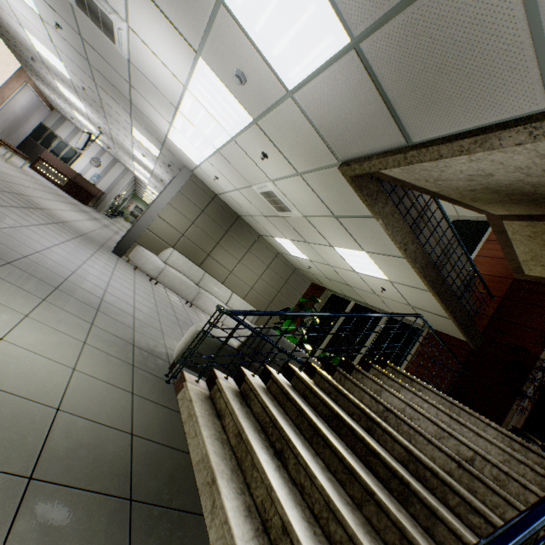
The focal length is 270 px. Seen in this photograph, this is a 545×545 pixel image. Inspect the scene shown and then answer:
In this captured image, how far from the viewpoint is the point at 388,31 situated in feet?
6.22

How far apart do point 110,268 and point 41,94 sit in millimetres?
14188

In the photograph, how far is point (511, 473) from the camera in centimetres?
229

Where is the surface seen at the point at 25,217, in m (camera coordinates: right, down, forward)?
(-4.52, -1.00, 4.98)

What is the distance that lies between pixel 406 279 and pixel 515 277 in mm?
2874

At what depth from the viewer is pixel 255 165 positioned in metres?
5.09

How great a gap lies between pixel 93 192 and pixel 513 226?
17516 millimetres

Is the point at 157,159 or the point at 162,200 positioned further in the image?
the point at 157,159

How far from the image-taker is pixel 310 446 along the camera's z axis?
240 cm

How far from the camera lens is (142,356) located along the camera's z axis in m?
3.11

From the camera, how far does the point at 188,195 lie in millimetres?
8344

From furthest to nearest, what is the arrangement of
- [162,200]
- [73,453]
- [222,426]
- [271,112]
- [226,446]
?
[162,200] → [271,112] → [222,426] → [226,446] → [73,453]

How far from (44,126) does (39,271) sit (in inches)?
683

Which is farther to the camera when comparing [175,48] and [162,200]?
[162,200]

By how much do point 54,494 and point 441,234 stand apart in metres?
5.82

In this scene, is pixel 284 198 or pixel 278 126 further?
pixel 284 198

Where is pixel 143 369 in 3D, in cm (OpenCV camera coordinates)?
(-135, 101, 286)

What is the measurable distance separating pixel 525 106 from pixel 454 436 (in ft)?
9.34

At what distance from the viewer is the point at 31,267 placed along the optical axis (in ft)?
10.7

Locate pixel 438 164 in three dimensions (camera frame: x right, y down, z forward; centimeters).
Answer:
(175, -114, 289)

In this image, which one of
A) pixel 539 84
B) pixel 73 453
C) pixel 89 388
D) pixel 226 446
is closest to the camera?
pixel 73 453

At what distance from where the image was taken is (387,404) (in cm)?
302

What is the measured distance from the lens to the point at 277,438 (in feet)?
7.78
